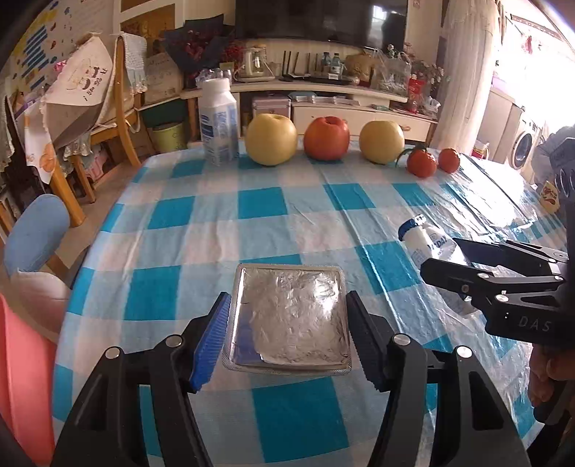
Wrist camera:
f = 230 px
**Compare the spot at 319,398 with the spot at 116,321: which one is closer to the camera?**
the spot at 319,398

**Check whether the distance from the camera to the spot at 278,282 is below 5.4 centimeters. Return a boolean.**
false

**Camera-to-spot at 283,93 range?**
119.8 centimeters

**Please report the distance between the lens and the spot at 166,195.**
27.7 centimeters

